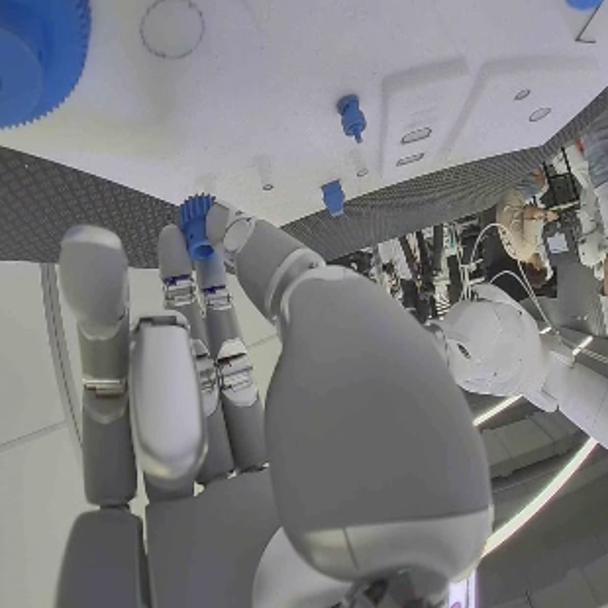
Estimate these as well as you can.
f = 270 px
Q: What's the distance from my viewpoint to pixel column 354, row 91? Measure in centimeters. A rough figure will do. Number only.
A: 14
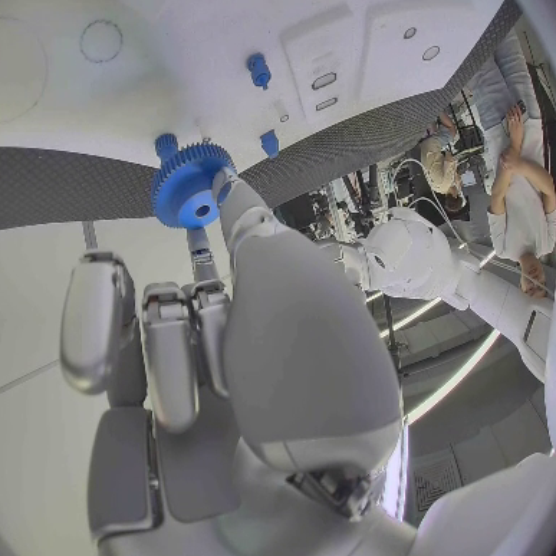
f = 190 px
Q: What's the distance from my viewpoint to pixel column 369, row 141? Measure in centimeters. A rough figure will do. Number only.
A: 35
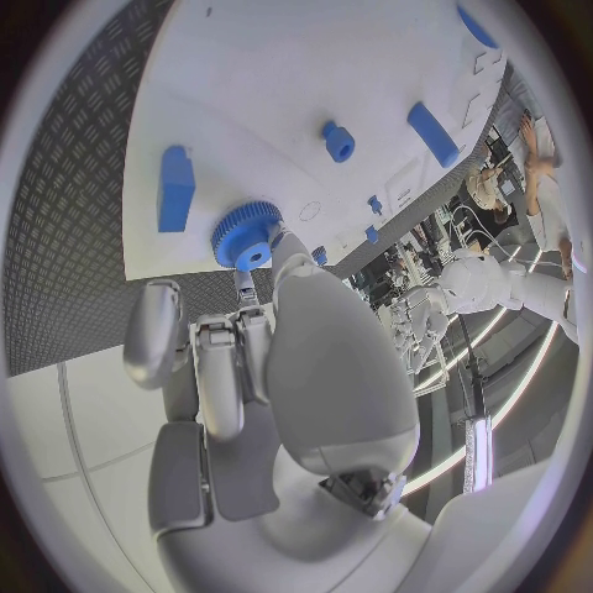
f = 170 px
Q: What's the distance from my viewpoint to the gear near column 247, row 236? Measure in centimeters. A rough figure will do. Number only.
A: 12
